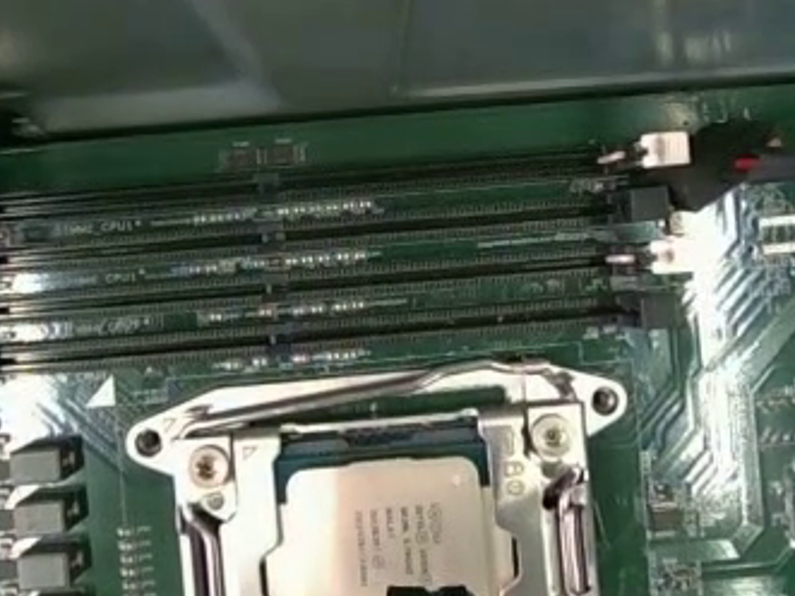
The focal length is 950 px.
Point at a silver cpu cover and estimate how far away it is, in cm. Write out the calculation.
Location: (325, 496)
Endpoints: (184, 564), (591, 528)
Size in pixels = sqrt((591 - 184)^2 + (564 - 528)^2) = 409 px
True size ≈ 8.2 cm
Distance from the camera = focal length * true size / size in pixels = 950 * 8.2 / 409 = 19.0 cm
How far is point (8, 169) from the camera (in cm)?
19.6
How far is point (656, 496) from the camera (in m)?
0.198
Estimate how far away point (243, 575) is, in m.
0.188
